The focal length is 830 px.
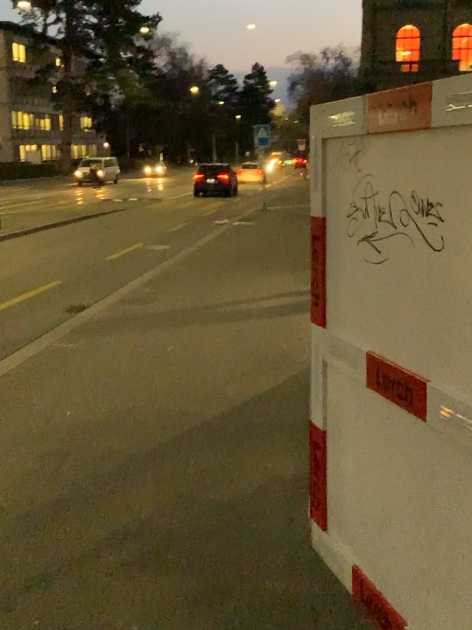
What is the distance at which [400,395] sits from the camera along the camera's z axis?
3106mm

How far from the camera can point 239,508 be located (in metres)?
4.57

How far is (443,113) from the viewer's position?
2620 millimetres

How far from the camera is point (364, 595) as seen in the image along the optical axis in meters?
3.48

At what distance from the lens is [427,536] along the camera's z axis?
297cm

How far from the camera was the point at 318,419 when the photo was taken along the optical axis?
4.01m

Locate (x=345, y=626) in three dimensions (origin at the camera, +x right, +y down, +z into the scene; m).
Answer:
(0.45, 1.27, 3.42)

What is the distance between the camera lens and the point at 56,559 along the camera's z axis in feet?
13.2

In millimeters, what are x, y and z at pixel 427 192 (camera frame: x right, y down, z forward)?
(646, -413, 2782)

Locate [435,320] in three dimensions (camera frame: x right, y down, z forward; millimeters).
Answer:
(677, 21, 2810)

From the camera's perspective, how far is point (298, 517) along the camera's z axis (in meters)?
4.45

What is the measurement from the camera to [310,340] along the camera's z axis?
397 cm
